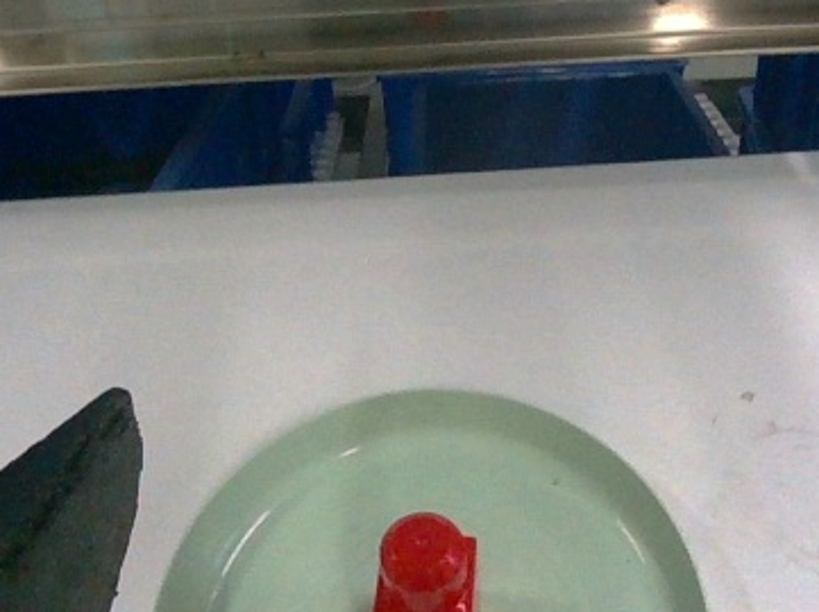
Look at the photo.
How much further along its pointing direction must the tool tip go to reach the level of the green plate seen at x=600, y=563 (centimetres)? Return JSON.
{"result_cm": 14.3}
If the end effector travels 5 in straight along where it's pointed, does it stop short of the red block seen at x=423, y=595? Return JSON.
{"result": false}
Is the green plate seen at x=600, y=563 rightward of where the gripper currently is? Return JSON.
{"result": true}
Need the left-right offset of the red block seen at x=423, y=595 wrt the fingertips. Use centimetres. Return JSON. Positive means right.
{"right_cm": -1.3}
